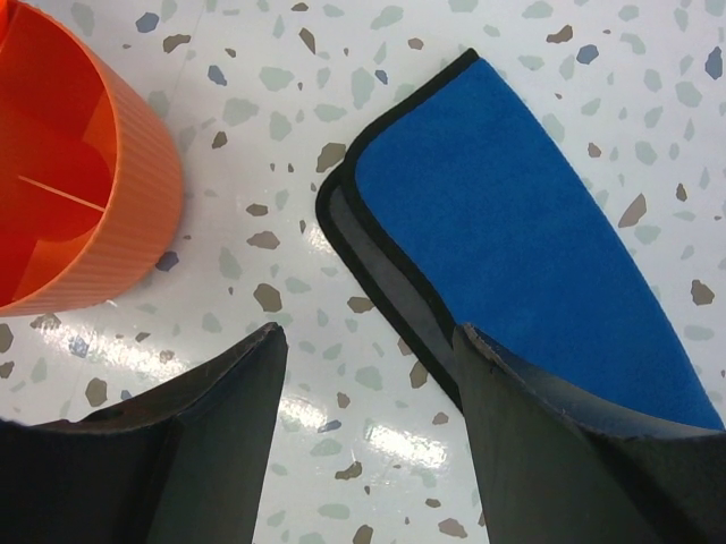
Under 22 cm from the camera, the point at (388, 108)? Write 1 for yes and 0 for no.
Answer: 0
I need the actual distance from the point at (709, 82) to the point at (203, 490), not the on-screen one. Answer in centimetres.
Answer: About 38.7 cm apart.
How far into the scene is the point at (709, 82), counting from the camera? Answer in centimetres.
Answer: Maybe 30.4 cm.
